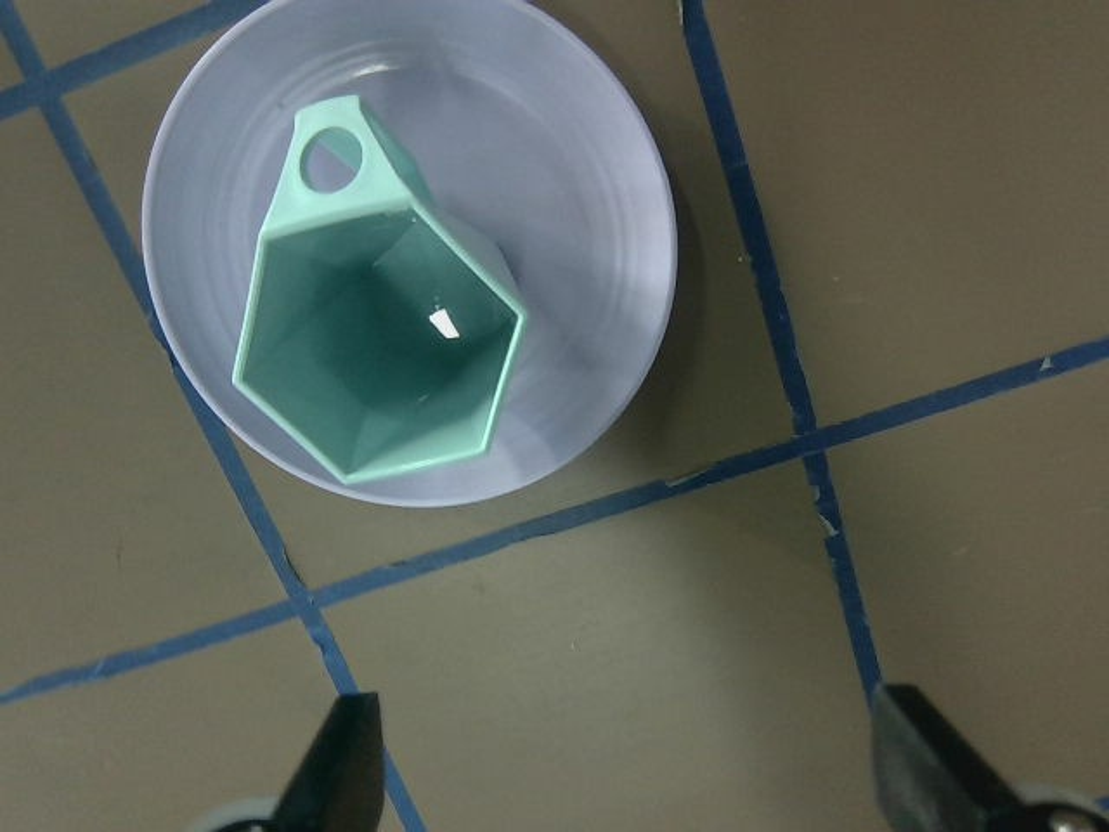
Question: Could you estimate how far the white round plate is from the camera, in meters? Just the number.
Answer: 0.308

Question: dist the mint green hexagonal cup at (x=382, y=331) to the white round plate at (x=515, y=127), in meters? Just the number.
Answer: 0.097

